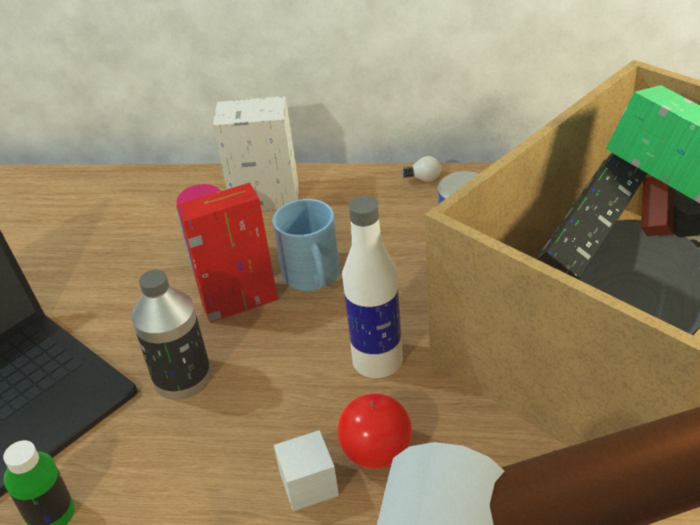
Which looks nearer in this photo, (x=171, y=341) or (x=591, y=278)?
(x=171, y=341)

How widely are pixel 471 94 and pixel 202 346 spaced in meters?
0.58

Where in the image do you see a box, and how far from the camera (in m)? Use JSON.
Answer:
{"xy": [228, 251], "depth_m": 1.086}

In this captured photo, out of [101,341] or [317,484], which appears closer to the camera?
[317,484]

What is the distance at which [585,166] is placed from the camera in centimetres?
112.0

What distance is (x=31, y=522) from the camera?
2.987ft

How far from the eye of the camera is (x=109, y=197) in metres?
1.37

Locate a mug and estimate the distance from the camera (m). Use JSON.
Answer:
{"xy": [309, 251], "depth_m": 1.130}

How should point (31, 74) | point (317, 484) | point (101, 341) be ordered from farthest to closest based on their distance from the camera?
point (31, 74) > point (101, 341) > point (317, 484)

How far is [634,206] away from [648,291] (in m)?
0.20

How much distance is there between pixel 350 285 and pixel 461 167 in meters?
0.46

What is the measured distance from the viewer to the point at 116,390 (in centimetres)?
105.1

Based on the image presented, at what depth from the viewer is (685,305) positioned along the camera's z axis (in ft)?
3.36

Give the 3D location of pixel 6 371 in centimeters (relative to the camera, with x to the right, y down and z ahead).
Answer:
(-41.6, 13.2, 108.8)

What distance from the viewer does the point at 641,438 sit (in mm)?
592

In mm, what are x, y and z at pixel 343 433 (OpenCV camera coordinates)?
(-7, 176, 922)

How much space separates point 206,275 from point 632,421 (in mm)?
522

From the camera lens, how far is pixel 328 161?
144.9 cm

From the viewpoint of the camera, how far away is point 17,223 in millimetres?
1342
